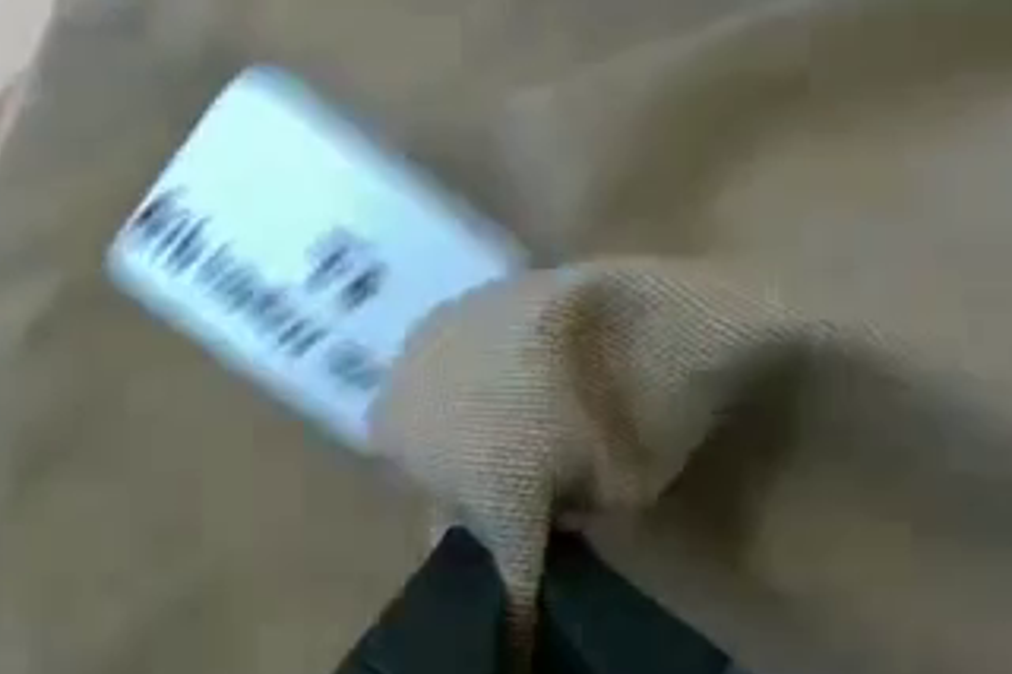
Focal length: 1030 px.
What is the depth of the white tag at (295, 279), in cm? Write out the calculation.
True size ≈ 3.8 cm
Edges: (231, 366), (390, 153)
Size in the image = sqrt((390 - 231)^2 + (366 - 153)^2) = 266 px
Depth = focal length * true size / size in the image = 1030 * 3.8 / 266 = 14.7 cm
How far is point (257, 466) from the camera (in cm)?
15.0
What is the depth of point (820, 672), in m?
0.152
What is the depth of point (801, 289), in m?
0.149
